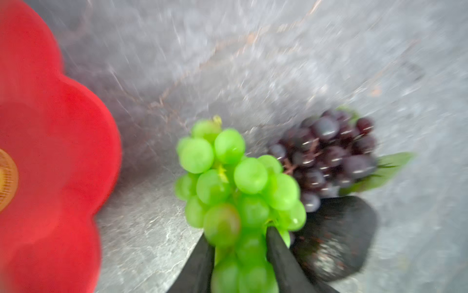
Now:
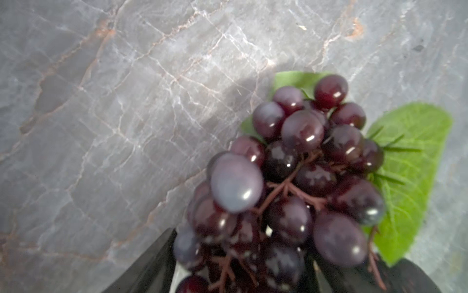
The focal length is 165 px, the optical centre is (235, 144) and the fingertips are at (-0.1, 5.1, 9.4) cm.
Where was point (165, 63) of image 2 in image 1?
[273, 64]
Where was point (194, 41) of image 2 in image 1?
[290, 60]
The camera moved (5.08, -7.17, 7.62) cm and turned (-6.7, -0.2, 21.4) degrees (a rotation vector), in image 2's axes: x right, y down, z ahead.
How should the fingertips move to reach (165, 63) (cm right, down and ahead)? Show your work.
Match in image 1: (273, 64)
Lens distortion: small
Corrected for the turn = (273, 64) rotated by (6.7, 0.2, -21.4) degrees = (238, 30)
Disparity in x = 238 - 165 = 73 px
Pixels from centre = 238 - 235 = 3 px
Depth = (focal length · move right - pixels from centre · move ahead) / disparity = (165 · 5.08 - 3 · 7.62) / 73 = (838.2 - 22.86) / 73 = 815.34 / 73 = 11.2 cm
Right of the camera ≈ -4.8 cm
Down from the camera ≈ -5.1 cm
Offset = (right, down, depth) - fingertips = (-4.8, -5.1, 11.2) - (-0.1, 5.1, 9.4) = (-4.7, -10.2, 1.8) cm
Between the fingers? no
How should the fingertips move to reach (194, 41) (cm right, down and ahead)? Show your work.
Match in image 1: (290, 60)
Lens distortion: small
Corrected for the turn = (290, 60) rotated by (6.7, 0.2, -21.4) degrees = (254, 18)
Disparity in x = 254 - 194 = 60 px
Pixels from centre = 254 - 235 = 19 px
Depth = (focal length · move right - pixels from centre · move ahead) / disparity = (165 · 5.08 - 19 · 7.62) / 60 = (838.2 - 144.78) / 60 = 693.42 / 60 = 11.6 cm
Right of the camera ≈ -2.9 cm
Down from the camera ≈ -6.8 cm
Offset = (right, down, depth) - fingertips = (-2.9, -6.8, 11.6) - (-0.1, 5.1, 9.4) = (-2.8, -11.9, 2.2) cm
Between the fingers? no
